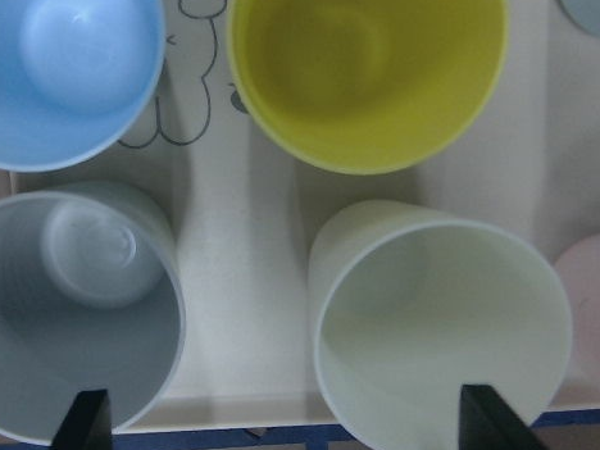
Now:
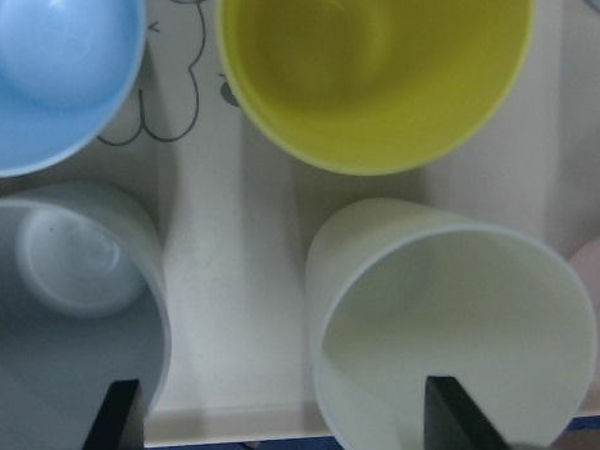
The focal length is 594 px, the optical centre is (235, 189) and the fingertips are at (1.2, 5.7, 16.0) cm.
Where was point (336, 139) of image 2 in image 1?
[335, 142]
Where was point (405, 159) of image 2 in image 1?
[396, 160]
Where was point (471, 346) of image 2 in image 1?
[463, 339]
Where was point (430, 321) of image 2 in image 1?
[425, 314]
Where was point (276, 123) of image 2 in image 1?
[281, 128]
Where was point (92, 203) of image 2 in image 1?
[112, 201]
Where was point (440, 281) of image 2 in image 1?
[433, 277]
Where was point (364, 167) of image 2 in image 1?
[361, 167]
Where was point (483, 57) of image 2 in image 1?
[467, 69]
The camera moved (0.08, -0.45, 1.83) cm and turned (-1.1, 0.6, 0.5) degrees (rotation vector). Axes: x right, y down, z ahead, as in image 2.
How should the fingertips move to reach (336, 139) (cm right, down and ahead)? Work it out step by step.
In image 1: (335, 142)
Lens distortion: small
Corrected for the turn = (335, 142) rotated by (1.1, -0.6, -0.5) degrees = (328, 130)
Shift in y = 130 - 139 = -9 px, too small to triangulate
Depth ≈ 17.7 cm
Right of the camera = (x - centre x) · depth / focal length = (336 - 235) · 17.7 / 594 = 3.0 cm
Down from the camera = (y - centre y) · depth / focal length = (139 - 189) · 17.7 / 594 = -1.5 cm
From the fingertips = (right, down, depth) - fingertips = (3.0, -1.5, 17.7) - (1.2, 5.7, 16.0) = (1.8, -7.2, 1.7) cm
Would the fingertips close on that exact spot? no
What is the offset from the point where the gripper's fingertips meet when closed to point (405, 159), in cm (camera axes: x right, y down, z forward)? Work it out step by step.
In image 1: (396, 160)
Lens distortion: small
Corrected for the turn = (396, 160) rotated by (1.1, -0.6, -0.5) degrees = (389, 147)
Shift in x = 389 - 405 = -16 px
Pixels from centre = 389 - 235 = 154 px
Depth = (focal length · move right - pixels from centre · move ahead) / shift = (594 · 0.08 - 154 · 1.83) / (-16) = (47.52 - 281.82) / (-16) = -234.3 / (-16) = 14.6 cm
Right of the camera = (x - centre x) · depth / focal length = (405 - 235) · 14.6 / 594 = 4.2 cm
Down from the camera = (y - centre y) · depth / focal length = (159 - 189) · 14.6 / 594 = -0.7 cm
From the fingertips = (right, down, depth) - fingertips = (4.2, -0.7, 14.6) - (1.2, 5.7, 16.0) = (3.0, -6.4, -1.4) cm
Would the fingertips close on that exact spot? no
